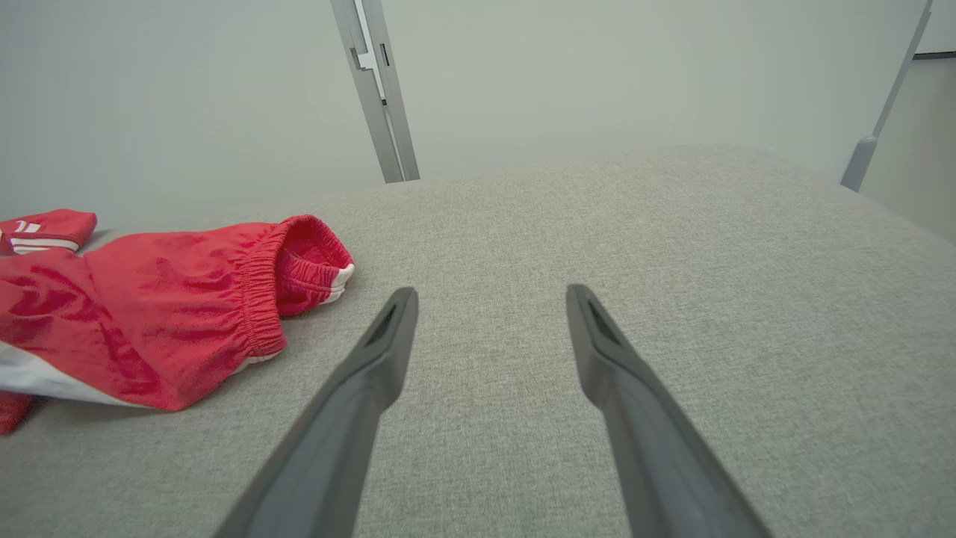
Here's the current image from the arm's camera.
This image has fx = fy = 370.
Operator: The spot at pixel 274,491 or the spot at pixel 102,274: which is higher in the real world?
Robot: the spot at pixel 274,491
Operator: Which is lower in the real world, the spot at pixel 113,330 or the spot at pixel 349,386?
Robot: the spot at pixel 113,330
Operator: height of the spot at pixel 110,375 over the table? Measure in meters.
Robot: approximately 0.022m
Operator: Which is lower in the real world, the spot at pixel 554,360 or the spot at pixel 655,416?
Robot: the spot at pixel 554,360
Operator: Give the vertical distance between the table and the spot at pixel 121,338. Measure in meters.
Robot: approximately 0.032m
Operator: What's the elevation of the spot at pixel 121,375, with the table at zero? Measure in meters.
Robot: approximately 0.020m
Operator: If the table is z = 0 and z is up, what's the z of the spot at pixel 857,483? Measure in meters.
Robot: approximately 0.000m
